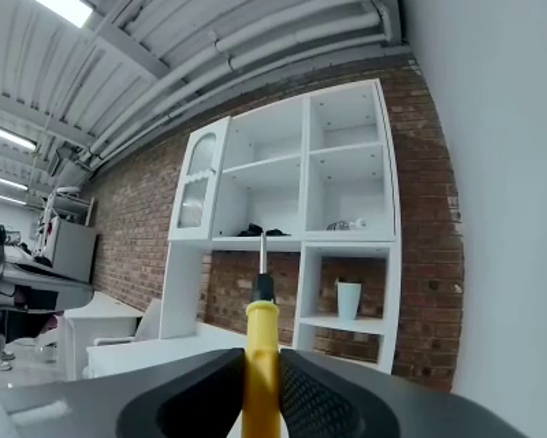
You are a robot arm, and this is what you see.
| the handle at (260,389) camera depth | 0.09 metres |
| point (104,145) observed depth | 2.31 metres |
| greater camera distance (point (384,308), point (147,145)) | point (147,145) |
| lens-to-point (261,204) distance | 1.07 metres |
| point (152,174) distance from lens | 1.88 metres |
| range to point (111,292) | 1.73 metres |
| point-to-point distance point (147,145)–point (104,145) | 0.85 metres |
| the handle at (260,389)–point (133,207) distance | 2.32 metres |
